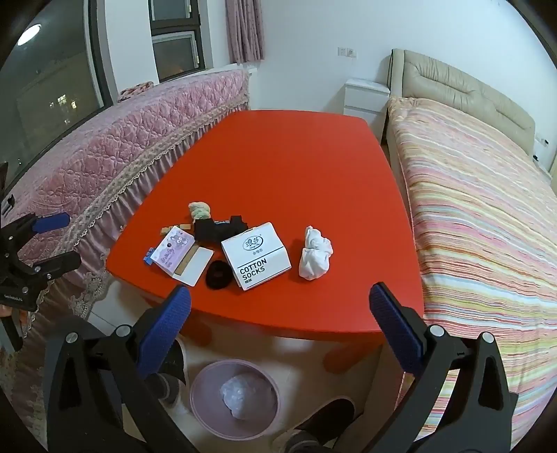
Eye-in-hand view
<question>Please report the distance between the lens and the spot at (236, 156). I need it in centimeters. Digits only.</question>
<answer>49.5</answer>
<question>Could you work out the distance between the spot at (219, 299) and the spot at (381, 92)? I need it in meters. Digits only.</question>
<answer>1.688</answer>
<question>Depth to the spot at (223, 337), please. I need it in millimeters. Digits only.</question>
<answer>641</answer>
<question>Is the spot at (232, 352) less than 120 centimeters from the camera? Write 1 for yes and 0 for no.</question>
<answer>1</answer>
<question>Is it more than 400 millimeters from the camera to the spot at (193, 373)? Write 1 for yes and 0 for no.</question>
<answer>1</answer>
